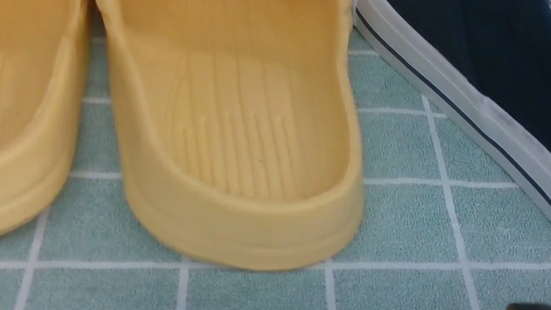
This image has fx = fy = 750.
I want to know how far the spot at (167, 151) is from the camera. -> 27.8 cm
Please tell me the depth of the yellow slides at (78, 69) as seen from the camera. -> 31.6 cm
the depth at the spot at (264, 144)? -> 31.8 cm
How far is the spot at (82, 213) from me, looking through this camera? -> 30.0 cm
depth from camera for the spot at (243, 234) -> 27.3 cm
